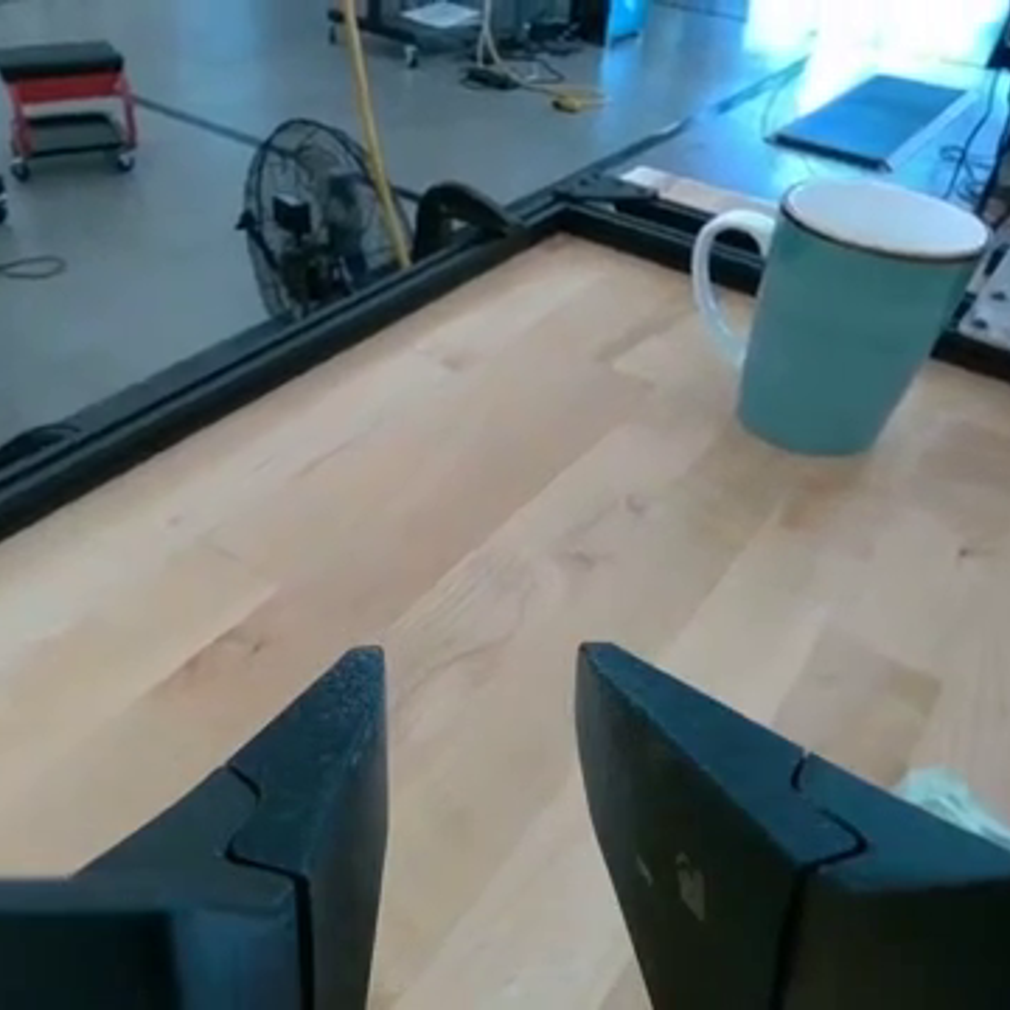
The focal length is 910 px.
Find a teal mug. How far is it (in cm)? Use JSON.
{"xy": [868, 248], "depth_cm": 41.0}
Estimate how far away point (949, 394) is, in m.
0.541
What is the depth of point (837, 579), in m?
0.410
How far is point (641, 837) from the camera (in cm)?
8.5
